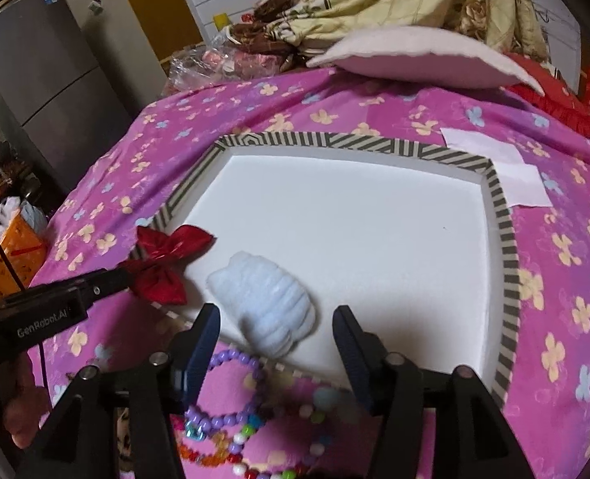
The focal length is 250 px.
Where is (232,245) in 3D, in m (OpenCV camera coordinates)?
(-0.060, 0.006, 0.239)

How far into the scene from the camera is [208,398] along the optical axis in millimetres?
156

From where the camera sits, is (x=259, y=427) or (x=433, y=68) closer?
(x=259, y=427)

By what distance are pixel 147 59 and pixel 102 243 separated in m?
1.393

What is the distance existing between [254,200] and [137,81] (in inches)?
63.61

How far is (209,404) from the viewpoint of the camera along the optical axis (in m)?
0.153

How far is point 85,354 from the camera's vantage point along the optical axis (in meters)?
0.193

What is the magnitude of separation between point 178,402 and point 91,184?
2.141 ft

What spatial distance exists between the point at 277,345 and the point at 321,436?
7.2cm

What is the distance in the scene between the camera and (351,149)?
26.0 cm

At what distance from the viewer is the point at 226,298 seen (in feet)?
0.545

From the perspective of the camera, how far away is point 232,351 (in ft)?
0.568

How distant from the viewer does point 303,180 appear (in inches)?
10.68

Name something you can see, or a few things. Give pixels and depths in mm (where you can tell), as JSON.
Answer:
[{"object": "grey cabinet", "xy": [47, 83]}, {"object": "white paper slip", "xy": [499, 170]}, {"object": "pale blue fluffy scrunchie", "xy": [273, 305], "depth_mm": 148}, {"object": "red bow", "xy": [170, 248], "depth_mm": 223}, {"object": "white cushion", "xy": [421, 59], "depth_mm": 280}]

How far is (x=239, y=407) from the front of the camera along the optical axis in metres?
0.149

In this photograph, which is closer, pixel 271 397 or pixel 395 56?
pixel 271 397

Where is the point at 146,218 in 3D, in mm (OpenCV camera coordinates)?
(-206, -31, 307)

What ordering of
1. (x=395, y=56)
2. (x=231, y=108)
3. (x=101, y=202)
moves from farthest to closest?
(x=231, y=108) → (x=101, y=202) → (x=395, y=56)
